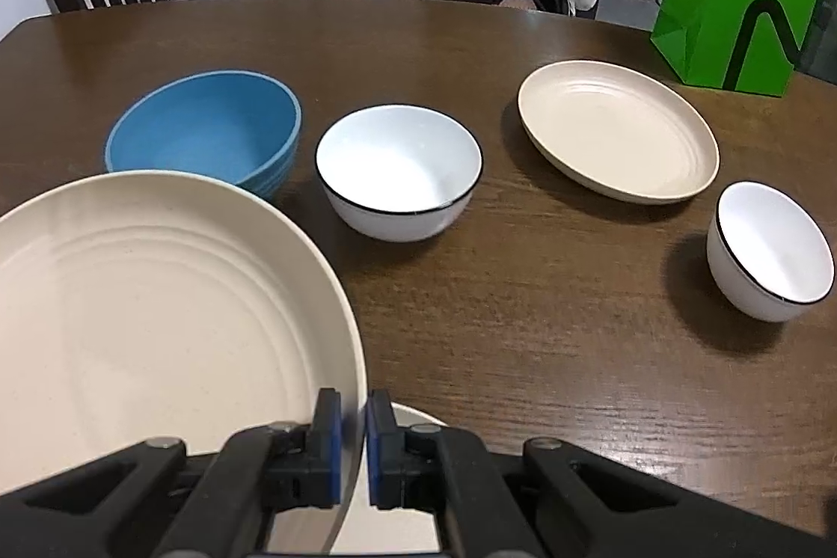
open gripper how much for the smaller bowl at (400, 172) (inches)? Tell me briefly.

Maybe 4 in.

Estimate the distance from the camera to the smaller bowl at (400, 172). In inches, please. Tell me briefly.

17 in from the camera.

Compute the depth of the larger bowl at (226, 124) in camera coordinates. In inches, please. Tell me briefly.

It's about 18 in away.

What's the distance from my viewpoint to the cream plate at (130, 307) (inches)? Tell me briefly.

The camera is 8 in from the cream plate at (130, 307).

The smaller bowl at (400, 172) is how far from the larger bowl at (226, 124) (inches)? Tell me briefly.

That's roughly 6 in.

